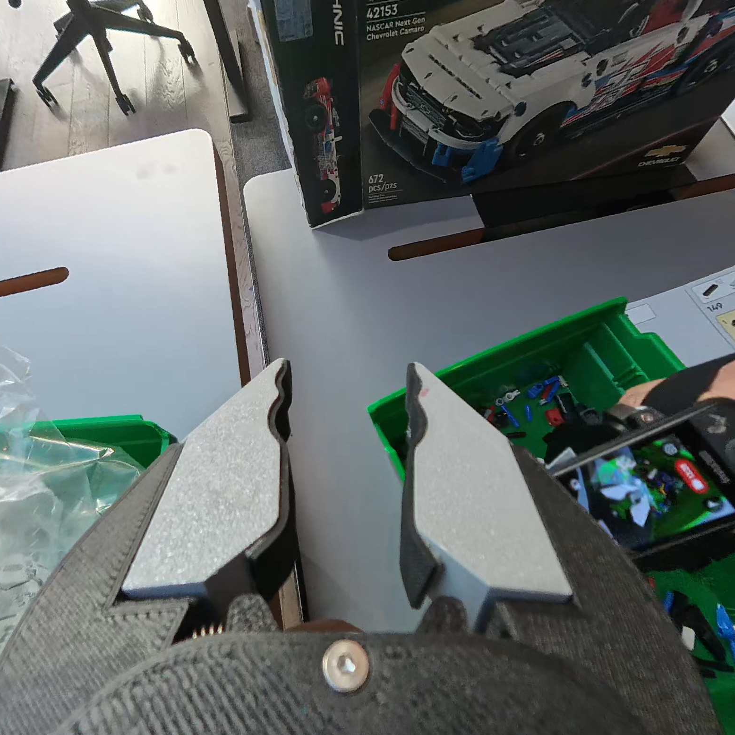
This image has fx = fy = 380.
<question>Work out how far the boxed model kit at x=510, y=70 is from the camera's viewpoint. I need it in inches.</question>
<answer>14.6</answer>
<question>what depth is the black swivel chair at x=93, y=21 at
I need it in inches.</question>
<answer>61.6</answer>
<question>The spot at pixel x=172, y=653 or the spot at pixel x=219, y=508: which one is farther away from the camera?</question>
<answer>spot at pixel x=219, y=508</answer>
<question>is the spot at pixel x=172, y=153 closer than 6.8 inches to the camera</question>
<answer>no</answer>
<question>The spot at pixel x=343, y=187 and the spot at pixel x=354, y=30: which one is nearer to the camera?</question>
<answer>spot at pixel x=354, y=30</answer>
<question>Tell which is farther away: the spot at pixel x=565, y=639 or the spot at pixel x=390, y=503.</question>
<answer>spot at pixel x=390, y=503</answer>
